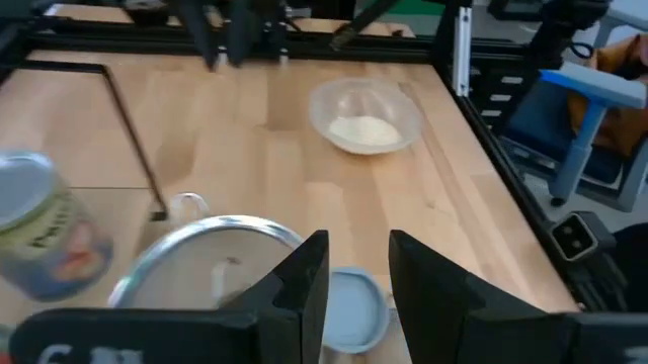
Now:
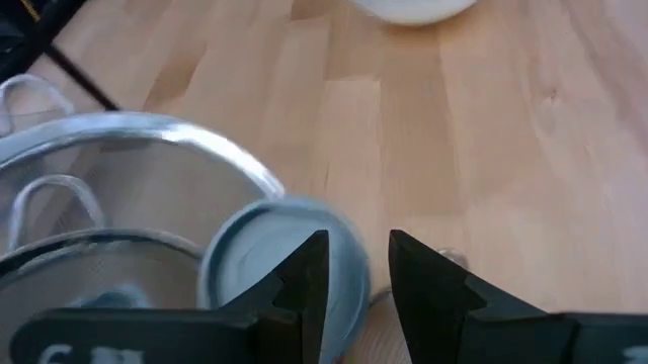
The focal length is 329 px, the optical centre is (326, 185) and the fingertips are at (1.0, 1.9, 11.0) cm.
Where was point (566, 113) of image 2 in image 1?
[439, 217]
